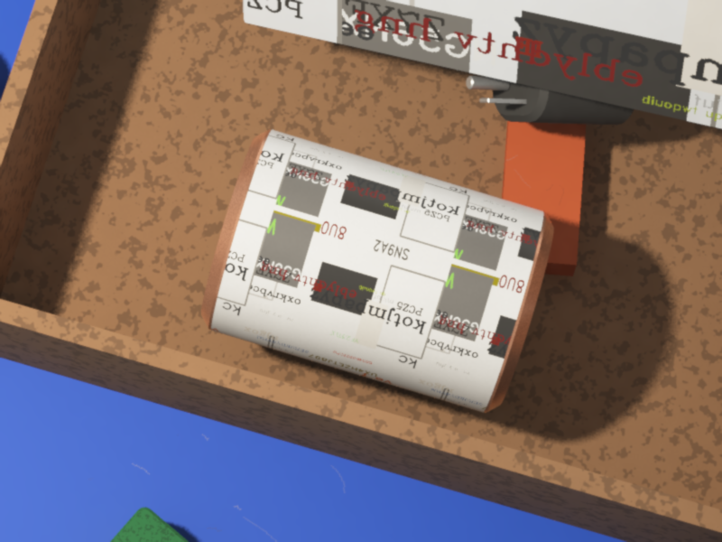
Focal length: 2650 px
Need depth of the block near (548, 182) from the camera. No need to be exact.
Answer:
About 38 in.
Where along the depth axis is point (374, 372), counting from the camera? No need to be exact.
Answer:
About 36 in.
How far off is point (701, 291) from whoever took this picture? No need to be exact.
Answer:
About 39 in.
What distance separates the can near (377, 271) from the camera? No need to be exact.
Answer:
About 35 in.
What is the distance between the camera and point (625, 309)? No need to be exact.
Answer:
About 39 in.
